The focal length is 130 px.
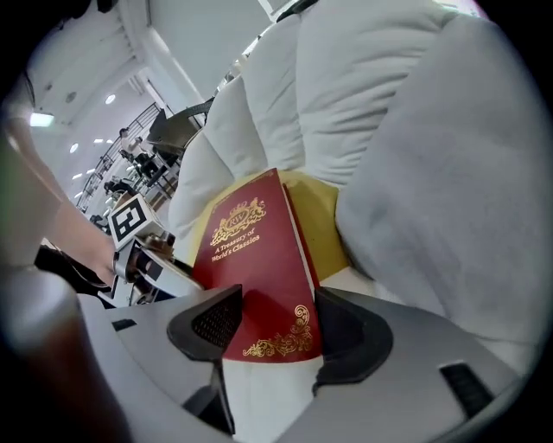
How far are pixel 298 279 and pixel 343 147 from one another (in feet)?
0.555

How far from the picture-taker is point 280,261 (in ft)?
0.343

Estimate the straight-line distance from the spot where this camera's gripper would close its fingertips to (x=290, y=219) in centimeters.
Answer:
6.3

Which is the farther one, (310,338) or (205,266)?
(205,266)

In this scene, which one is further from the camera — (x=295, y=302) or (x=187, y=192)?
(x=187, y=192)

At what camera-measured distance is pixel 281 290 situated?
0.093 meters

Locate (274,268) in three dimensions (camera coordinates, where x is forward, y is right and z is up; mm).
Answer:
(104, -3, -36)

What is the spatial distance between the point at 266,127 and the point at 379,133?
0.828 ft

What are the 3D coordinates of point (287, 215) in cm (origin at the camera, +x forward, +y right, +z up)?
(12.4, 0.9, 0.9)

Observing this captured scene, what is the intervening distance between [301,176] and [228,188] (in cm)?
25.2

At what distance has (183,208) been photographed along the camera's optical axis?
0.396m

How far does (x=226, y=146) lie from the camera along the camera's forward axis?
1.161 feet

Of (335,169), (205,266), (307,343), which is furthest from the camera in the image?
(335,169)

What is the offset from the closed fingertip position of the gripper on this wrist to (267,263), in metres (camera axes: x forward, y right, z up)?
(0.001, -0.002, 0.020)

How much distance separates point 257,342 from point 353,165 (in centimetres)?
21.3

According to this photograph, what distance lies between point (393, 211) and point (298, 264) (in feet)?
0.257

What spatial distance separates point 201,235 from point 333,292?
344 millimetres

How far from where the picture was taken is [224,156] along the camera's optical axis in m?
0.372

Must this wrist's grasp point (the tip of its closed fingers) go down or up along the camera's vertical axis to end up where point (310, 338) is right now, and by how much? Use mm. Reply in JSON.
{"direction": "down", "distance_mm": 18}

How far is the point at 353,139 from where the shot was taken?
0.129 meters

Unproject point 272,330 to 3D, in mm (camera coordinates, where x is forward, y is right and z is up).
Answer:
(78, -4, -75)

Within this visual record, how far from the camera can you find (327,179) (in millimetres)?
206

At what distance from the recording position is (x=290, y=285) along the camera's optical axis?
93 mm

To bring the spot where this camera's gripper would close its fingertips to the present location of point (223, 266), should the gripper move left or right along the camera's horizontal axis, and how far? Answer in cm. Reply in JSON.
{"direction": "left", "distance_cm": 5.0}

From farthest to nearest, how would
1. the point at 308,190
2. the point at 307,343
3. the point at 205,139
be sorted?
the point at 205,139 → the point at 308,190 → the point at 307,343

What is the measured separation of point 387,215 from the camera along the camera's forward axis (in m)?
0.077

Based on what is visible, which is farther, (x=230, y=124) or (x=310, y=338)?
(x=230, y=124)
